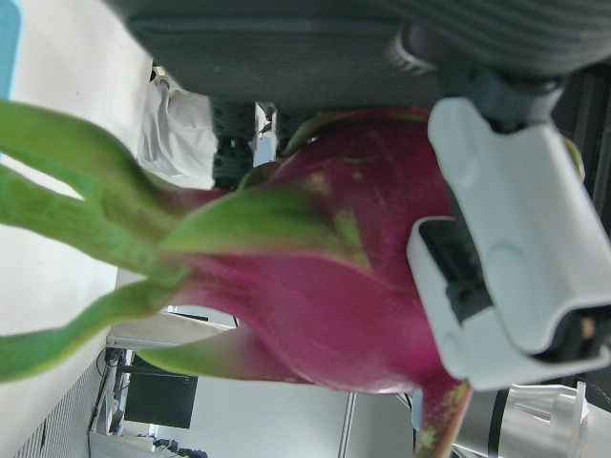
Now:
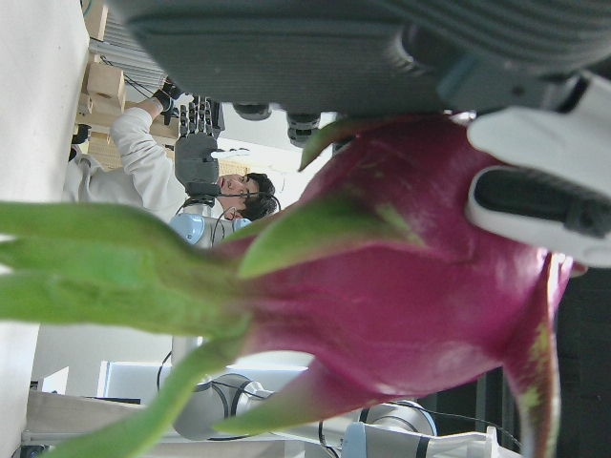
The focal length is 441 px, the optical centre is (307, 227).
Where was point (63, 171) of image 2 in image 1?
[145, 91]
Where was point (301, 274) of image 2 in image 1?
moved
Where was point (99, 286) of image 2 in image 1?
moved
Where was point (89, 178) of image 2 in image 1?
[168, 101]
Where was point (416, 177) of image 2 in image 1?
moved
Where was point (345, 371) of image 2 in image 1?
moved
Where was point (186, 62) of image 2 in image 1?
on the gripper
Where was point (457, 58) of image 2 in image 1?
on the gripper
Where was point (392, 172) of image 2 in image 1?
moved
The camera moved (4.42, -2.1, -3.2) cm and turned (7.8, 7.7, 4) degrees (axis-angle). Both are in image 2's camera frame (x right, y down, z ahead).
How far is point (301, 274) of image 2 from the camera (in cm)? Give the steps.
Same point in image 1: it moved, so can't triangulate
Depth ≈ 11.7 cm
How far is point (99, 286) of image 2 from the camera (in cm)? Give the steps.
Same point in image 1: it moved, so can't triangulate
Depth ≈ 13.2 cm
